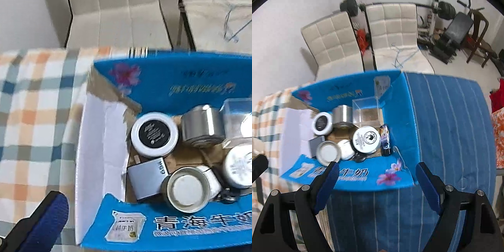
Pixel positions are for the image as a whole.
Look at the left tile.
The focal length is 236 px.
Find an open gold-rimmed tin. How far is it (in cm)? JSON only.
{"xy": [186, 187], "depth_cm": 28.4}
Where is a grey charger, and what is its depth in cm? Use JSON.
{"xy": [146, 179], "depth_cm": 30.4}
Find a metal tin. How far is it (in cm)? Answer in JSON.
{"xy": [202, 124], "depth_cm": 31.2}
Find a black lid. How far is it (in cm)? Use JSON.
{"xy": [154, 133], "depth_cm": 33.5}
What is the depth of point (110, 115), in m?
0.33
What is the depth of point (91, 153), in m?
0.28
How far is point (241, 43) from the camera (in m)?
0.82
